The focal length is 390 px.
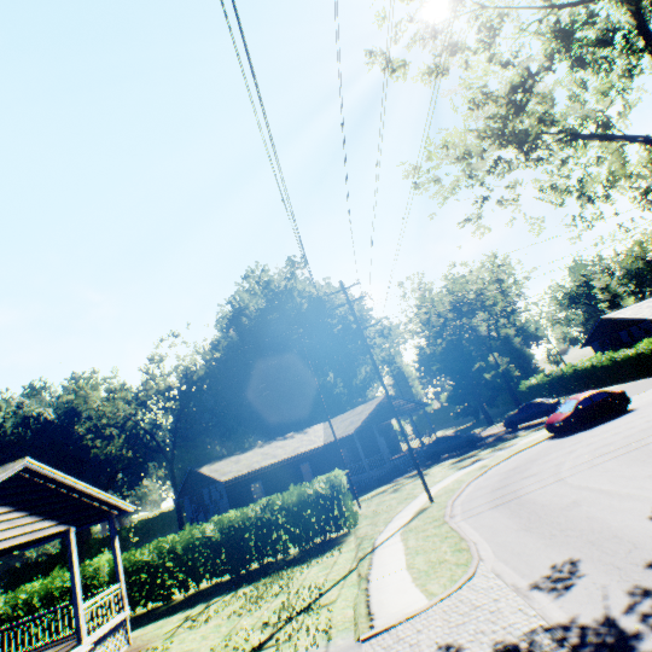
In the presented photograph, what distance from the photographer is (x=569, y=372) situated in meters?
48.0

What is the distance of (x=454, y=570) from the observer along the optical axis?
10218 millimetres

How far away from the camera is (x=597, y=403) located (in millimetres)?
23412

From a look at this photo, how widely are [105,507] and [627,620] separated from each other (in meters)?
16.6

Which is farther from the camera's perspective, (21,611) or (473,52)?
(21,611)

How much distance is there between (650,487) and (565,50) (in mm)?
15299

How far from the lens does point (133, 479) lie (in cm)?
6686

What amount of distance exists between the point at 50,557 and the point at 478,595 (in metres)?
74.5

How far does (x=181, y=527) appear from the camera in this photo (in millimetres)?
45239

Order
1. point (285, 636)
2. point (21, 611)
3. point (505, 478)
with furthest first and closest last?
point (21, 611)
point (505, 478)
point (285, 636)

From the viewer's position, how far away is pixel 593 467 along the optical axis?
48.4 feet

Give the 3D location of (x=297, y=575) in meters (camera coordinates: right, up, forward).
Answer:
(-1.14, -9.58, 15.41)

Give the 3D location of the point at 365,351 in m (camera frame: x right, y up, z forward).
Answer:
(6.50, -4.30, 66.12)

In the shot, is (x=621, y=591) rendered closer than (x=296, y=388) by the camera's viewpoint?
Yes

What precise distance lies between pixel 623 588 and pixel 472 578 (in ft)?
10.9

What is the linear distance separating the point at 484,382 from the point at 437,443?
99.6 ft

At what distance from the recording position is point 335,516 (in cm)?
1898

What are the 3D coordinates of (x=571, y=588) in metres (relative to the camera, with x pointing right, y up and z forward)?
(4.59, -4.90, 7.67)

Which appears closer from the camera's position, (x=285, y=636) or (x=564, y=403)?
(x=285, y=636)

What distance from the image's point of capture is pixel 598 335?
153ft

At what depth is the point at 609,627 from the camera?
248 inches

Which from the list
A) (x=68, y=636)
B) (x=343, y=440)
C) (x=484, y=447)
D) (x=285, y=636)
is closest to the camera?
(x=285, y=636)

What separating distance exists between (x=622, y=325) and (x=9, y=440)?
76.1 metres
